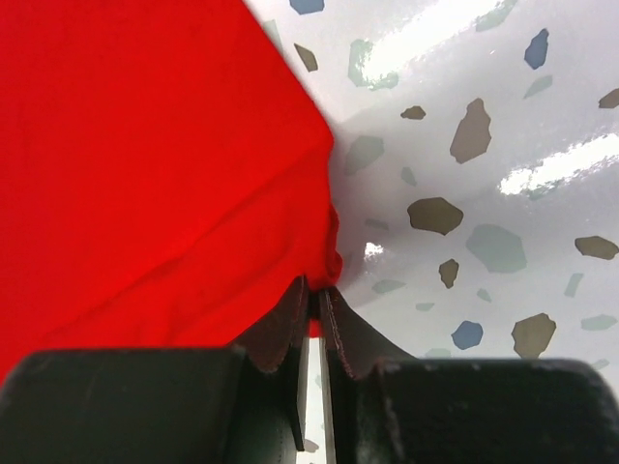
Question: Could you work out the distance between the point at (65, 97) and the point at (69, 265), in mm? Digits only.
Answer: 107

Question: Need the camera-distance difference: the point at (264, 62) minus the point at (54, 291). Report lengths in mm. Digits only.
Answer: -107

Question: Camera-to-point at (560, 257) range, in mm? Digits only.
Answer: 142

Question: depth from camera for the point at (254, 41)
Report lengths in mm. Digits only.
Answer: 150

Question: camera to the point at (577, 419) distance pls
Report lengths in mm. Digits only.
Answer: 30

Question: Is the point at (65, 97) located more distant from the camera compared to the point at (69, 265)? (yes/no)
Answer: No

